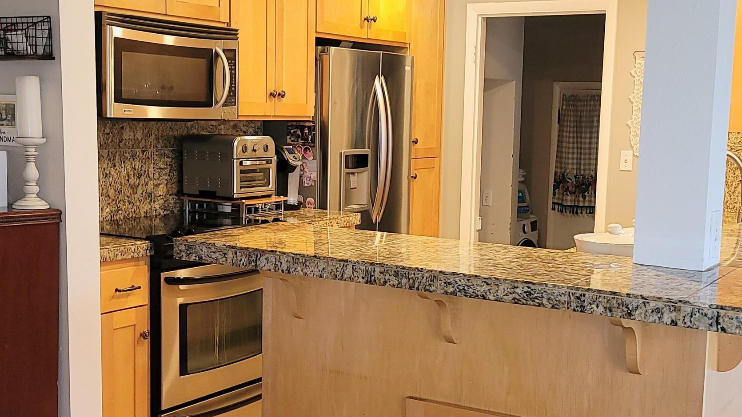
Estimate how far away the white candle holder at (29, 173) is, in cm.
317.5
